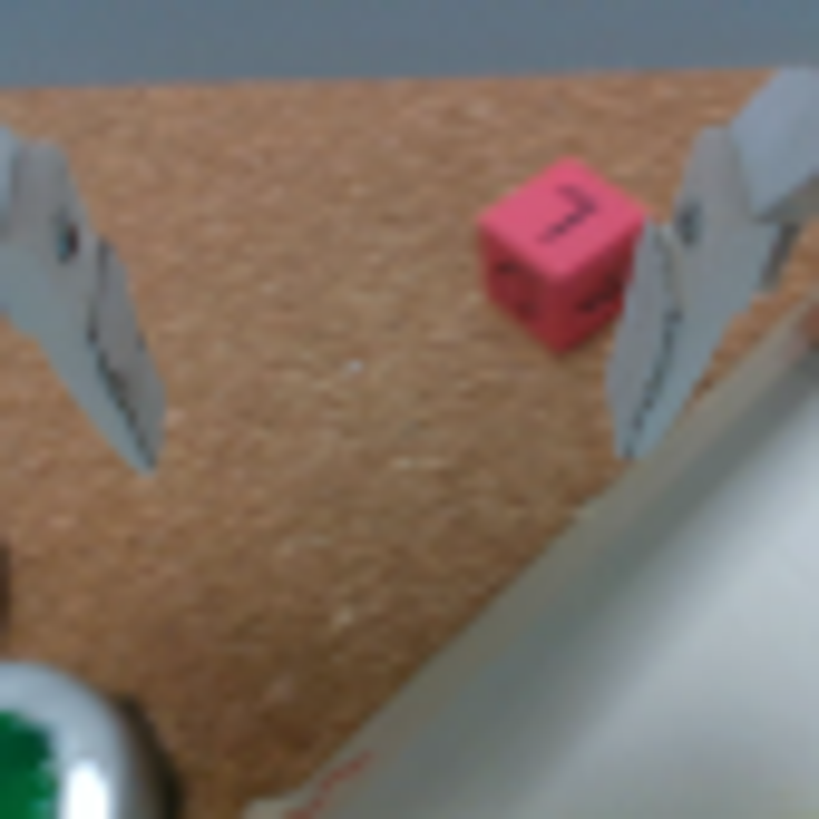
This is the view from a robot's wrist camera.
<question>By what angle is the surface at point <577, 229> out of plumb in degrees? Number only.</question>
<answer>81</answer>
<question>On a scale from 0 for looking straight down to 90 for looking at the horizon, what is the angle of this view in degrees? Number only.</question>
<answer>31</answer>
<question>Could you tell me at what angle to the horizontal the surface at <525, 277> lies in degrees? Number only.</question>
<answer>89</answer>
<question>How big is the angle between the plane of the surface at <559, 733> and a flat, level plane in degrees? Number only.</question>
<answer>1</answer>
